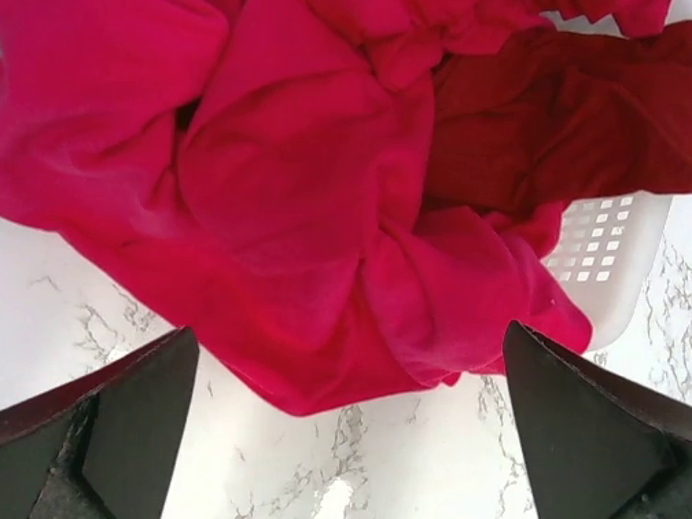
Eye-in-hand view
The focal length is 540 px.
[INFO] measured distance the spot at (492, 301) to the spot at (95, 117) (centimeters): 19.8
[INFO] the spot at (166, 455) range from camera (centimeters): 12.6
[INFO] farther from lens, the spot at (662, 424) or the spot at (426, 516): spot at (426, 516)
